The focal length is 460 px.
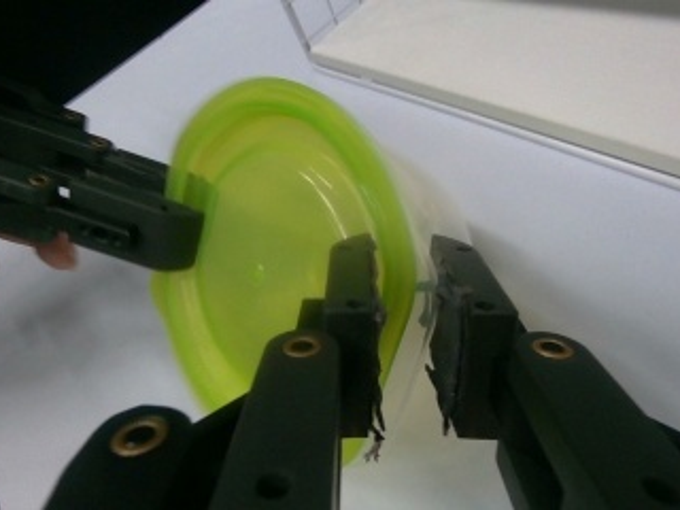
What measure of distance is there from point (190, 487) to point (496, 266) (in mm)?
150

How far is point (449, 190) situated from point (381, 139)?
5.6 cm

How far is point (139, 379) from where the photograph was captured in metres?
0.21

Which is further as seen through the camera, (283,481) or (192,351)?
(192,351)

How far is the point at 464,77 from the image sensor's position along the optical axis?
9.07 inches

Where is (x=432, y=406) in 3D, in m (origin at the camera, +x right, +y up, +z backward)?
(0.032, -0.052, -0.158)

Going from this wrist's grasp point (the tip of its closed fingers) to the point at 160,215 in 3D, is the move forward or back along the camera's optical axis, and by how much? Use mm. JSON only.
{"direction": "forward", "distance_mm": 29}

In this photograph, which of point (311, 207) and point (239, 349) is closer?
point (311, 207)

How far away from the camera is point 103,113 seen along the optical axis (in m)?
0.39

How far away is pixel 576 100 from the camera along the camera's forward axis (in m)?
0.20

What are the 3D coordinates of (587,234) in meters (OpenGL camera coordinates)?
(0.095, 0.008, -0.174)

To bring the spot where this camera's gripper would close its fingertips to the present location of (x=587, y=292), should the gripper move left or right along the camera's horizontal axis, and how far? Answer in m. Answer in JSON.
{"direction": "right", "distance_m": 0.076}

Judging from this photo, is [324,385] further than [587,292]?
No

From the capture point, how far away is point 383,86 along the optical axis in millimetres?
267

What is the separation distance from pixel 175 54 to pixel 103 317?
26.4cm

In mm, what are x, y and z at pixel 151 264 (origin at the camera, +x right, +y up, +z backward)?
(-59, -3, -148)

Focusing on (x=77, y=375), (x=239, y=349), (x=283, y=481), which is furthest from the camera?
(x=77, y=375)

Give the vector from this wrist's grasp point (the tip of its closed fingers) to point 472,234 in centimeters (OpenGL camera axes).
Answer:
(4.4, 1.5, -8.0)

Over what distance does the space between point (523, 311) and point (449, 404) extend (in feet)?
0.32

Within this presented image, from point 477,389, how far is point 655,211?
0.14 m

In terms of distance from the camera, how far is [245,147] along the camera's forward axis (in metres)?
0.14

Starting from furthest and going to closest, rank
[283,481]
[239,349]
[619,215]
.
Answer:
[619,215] > [239,349] > [283,481]

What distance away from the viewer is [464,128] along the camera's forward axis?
0.23m

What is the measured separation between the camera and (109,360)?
22.4 cm

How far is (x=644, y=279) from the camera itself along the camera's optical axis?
15.7cm

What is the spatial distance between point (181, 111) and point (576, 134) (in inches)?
10.51

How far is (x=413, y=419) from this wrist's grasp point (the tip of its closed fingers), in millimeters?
69
